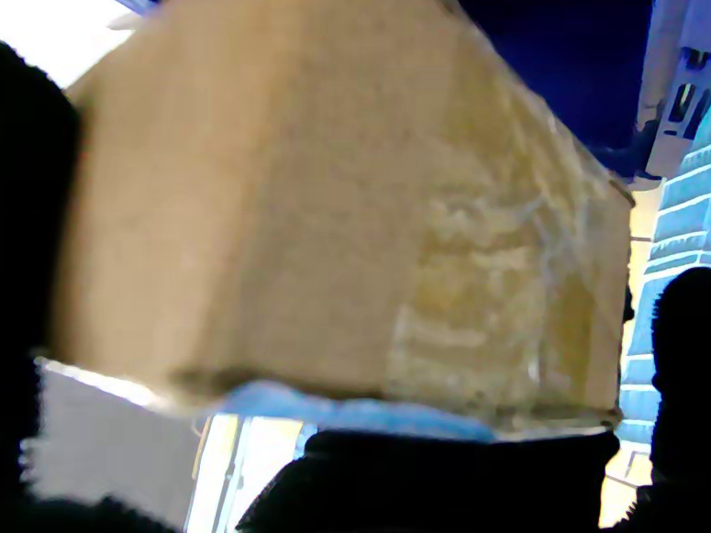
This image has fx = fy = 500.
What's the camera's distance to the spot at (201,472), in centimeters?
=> Its depth is about 52.1 centimeters.
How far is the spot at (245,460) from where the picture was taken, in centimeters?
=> I'd estimate 48.2 centimeters.
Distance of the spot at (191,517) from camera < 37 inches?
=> yes
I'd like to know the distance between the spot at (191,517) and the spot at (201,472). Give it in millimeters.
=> Somewhere around 42 millimeters.
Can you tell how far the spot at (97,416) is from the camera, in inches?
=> Looks like 27.0 inches.
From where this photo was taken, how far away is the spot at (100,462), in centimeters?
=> About 65.8 centimeters from the camera.
